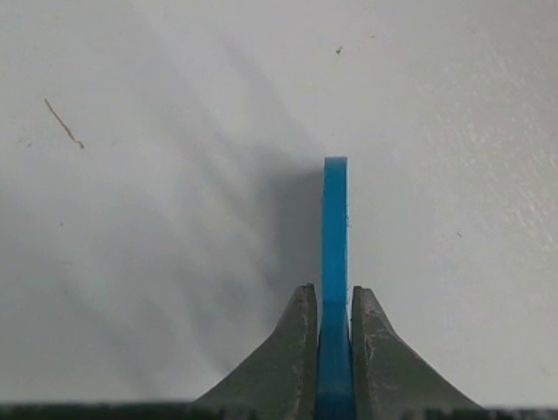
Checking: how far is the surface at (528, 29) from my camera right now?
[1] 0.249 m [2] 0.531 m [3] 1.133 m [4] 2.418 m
[1]
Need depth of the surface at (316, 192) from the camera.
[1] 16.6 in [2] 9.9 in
[2]
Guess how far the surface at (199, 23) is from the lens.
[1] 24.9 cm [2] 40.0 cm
[1]
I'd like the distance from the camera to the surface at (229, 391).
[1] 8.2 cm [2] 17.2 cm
[1]
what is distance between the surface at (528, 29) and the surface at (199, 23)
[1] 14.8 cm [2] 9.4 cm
[1]
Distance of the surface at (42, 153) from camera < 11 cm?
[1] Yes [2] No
[2]
